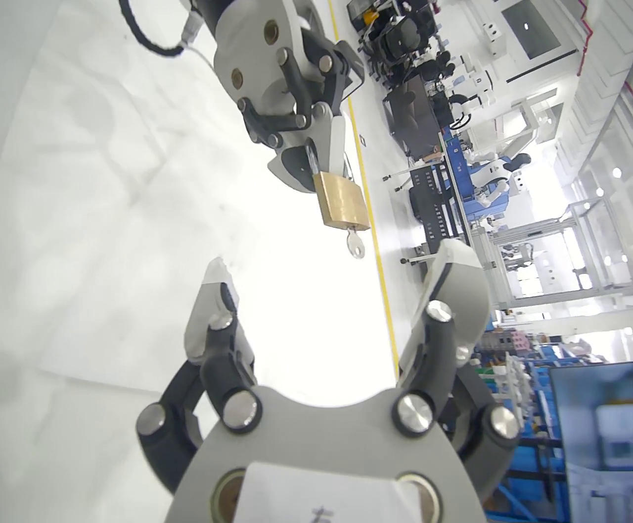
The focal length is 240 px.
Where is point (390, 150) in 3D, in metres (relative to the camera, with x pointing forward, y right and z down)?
(3.608, 1.101, -1.556)

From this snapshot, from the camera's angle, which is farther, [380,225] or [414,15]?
[414,15]

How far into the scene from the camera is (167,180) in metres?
0.26

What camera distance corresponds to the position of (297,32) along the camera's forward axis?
0.12 metres

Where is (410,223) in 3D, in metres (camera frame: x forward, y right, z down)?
(3.428, 1.334, -0.414)

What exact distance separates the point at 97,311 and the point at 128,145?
0.17 m

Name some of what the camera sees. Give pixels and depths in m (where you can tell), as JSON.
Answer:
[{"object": "shackle", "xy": [310, 153], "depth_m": 0.154}, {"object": "brass padlock", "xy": [342, 199], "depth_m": 0.152}, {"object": "key", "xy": [354, 243]}]

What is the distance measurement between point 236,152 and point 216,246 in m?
0.15

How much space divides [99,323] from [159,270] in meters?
0.07

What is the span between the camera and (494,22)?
489.4 cm

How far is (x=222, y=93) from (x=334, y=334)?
42.6 centimetres

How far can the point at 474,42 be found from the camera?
16.798 feet

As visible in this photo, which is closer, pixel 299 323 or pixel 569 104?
pixel 299 323

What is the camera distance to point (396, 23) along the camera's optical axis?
338.3 centimetres

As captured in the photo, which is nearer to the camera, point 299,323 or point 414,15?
point 299,323

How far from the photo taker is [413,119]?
3812 mm

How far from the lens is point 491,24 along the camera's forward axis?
4857mm

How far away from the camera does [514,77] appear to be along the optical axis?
16.794 ft
